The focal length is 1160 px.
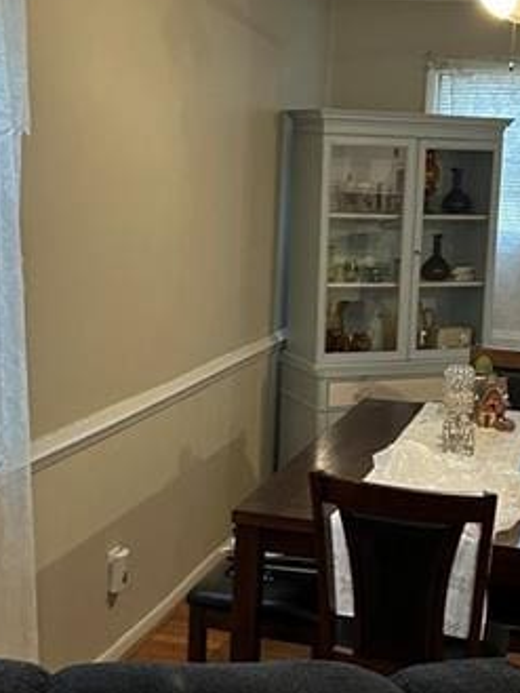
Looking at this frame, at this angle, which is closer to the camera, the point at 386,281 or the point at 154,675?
the point at 154,675

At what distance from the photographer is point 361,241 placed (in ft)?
16.0

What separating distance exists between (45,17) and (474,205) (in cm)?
251

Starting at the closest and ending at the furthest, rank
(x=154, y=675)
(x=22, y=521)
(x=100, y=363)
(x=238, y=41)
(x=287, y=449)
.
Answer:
(x=154, y=675), (x=22, y=521), (x=100, y=363), (x=238, y=41), (x=287, y=449)

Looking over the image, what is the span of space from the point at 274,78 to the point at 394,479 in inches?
86.3

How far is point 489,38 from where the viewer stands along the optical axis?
5043mm

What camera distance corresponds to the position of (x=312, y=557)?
272cm

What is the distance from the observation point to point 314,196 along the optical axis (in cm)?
471

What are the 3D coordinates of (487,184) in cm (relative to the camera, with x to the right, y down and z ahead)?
(97, -69, 488)

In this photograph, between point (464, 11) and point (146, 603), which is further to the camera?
point (464, 11)

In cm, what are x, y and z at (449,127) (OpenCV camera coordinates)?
(79, -91, 475)

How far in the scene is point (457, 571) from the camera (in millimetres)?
2606

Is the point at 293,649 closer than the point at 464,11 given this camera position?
Yes

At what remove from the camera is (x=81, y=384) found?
3.23 m

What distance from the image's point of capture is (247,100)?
14.2ft

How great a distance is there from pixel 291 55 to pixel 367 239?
2.70 ft

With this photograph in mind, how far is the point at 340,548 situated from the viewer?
265 cm

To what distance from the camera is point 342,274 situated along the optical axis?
4.83 meters

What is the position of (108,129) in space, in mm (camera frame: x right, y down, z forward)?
(-417, -601, 3242)

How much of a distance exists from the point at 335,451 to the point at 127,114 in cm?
113

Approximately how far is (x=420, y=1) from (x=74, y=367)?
2797 millimetres

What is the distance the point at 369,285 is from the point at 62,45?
2.19 m

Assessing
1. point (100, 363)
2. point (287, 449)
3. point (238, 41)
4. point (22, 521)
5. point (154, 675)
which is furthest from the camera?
point (287, 449)
